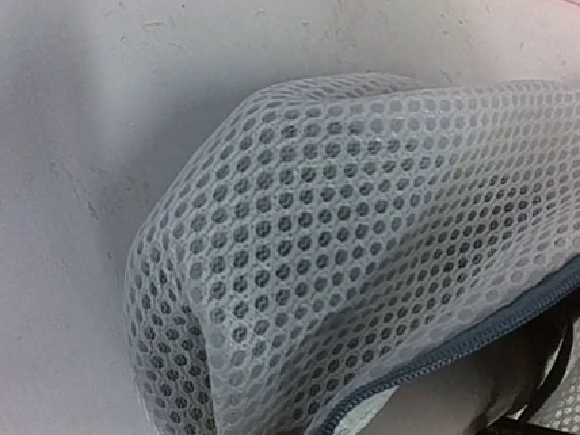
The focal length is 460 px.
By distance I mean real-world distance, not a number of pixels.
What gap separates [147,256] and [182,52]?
0.298ft

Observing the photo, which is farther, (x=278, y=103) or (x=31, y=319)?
(x=31, y=319)

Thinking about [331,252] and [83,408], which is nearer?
[331,252]

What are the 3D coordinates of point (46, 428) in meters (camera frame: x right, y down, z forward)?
(-0.084, 0.072, 0.132)

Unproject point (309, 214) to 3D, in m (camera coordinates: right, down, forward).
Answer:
(0.004, 0.000, 0.085)

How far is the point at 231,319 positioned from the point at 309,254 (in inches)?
0.74

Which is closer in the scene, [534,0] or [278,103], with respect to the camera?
[278,103]

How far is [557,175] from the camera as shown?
9.5 centimetres

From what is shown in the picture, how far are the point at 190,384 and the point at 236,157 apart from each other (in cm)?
4.6

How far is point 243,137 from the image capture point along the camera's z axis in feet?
0.278

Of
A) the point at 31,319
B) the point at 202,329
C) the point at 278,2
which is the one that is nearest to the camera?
the point at 202,329

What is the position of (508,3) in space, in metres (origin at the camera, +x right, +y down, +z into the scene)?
(0.104, -0.104, 0.190)

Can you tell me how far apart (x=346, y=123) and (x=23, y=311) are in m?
0.119

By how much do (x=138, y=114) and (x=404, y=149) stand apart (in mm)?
94

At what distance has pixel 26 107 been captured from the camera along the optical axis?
0.137 meters

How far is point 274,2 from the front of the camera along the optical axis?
16.0 centimetres

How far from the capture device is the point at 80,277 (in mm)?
139

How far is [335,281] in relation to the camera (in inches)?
3.45

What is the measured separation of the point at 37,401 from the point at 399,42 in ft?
0.618

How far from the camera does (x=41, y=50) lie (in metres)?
0.139

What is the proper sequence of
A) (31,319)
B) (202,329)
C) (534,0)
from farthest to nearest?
(534,0)
(31,319)
(202,329)

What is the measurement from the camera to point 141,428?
141mm

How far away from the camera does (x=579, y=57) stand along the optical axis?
0.659 ft
